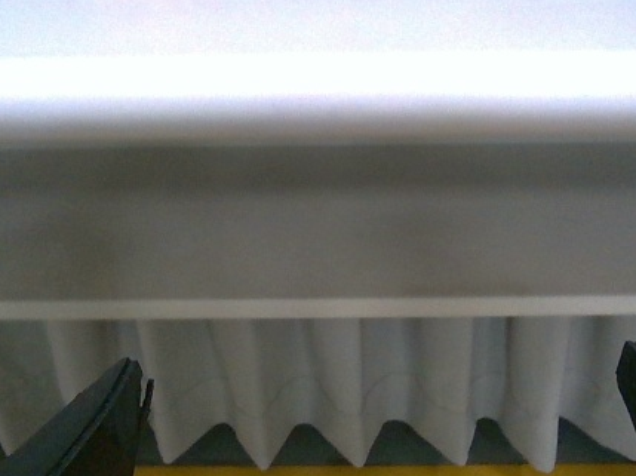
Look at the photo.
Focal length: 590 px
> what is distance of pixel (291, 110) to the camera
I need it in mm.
Approximately 196mm.
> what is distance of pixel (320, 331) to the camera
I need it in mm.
Approximately 864mm.
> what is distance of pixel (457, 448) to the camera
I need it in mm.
Approximately 847mm.
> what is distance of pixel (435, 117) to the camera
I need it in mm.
Approximately 198mm.
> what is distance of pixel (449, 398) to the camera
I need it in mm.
Approximately 864mm.
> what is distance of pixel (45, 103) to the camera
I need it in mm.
Approximately 196mm.
